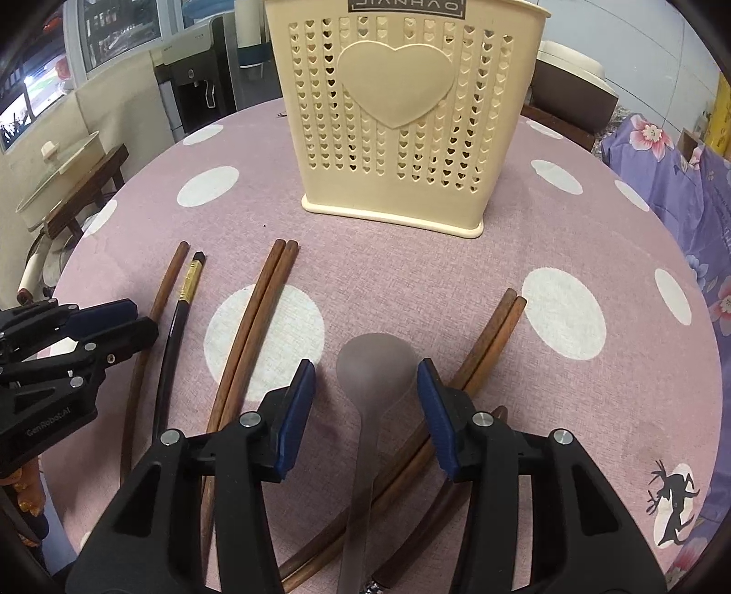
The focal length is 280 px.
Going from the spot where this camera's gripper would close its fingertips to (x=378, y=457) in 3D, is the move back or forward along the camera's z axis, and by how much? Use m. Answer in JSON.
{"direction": "back", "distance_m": 0.025}

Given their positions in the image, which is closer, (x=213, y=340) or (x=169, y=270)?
(x=213, y=340)

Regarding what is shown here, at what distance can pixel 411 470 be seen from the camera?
0.097 m

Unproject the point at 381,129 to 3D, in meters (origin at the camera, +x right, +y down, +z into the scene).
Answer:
(0.008, -0.090, 0.134)

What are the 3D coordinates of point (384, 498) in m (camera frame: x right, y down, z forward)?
(0.007, 0.081, 0.091)

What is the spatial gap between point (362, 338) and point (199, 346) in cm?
9.0

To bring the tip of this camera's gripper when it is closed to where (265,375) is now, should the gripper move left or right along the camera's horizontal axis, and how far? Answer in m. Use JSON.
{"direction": "left", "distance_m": 0.050}

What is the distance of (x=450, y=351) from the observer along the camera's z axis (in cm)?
13.3

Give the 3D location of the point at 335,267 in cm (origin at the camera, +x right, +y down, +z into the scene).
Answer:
(-1.8, -1.7, 16.4)

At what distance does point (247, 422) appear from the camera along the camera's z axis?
0.078m

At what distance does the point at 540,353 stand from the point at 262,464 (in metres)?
0.141

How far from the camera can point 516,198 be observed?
0.211 meters

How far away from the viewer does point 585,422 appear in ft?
0.342

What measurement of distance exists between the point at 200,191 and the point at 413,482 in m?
0.284

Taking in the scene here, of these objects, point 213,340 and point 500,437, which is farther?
point 213,340

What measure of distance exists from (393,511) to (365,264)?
131 millimetres

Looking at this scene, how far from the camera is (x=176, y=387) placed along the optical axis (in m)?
0.119

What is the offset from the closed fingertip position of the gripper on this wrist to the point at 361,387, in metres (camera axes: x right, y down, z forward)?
(-0.003, 0.005, -0.006)

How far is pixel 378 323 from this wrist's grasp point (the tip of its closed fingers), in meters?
0.027

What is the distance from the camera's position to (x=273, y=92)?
72.2cm

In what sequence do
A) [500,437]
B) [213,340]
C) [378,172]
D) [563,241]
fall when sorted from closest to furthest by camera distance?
[500,437]
[213,340]
[378,172]
[563,241]

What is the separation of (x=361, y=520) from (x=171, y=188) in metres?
0.329

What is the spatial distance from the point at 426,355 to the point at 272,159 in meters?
0.237

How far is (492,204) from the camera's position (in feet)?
0.666

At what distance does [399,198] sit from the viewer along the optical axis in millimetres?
171

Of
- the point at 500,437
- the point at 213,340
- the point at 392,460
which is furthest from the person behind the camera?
the point at 213,340

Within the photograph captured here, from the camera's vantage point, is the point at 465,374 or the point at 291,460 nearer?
the point at 291,460
